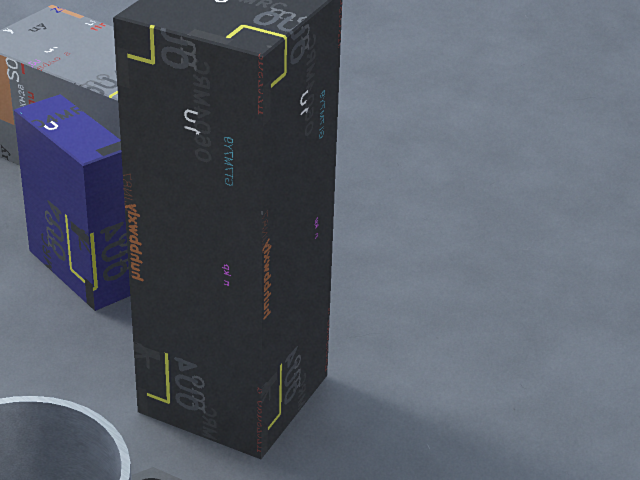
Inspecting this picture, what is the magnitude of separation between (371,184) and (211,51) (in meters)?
0.306

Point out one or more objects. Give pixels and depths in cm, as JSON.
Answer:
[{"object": "box", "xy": [74, 199], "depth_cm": 67.5}]

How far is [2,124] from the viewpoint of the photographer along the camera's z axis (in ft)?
2.644

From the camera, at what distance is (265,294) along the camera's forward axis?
57.0 centimetres

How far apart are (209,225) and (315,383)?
0.127 m

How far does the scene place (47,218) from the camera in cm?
71.0

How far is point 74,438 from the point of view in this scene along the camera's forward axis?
0.514 m

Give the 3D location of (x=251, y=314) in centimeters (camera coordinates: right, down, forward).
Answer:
(-2.8, 3.1, 57.5)

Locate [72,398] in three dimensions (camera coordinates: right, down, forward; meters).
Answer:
(-0.116, 0.074, 0.650)

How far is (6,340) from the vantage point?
2.243 ft

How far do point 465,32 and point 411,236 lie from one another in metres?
0.259

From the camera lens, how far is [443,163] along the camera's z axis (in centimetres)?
83.1

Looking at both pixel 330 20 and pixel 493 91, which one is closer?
pixel 330 20

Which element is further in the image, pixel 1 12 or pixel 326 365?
pixel 1 12

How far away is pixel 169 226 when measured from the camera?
0.571 m

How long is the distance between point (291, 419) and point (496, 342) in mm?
118

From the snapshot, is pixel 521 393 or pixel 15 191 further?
pixel 15 191

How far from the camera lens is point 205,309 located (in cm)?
58.6
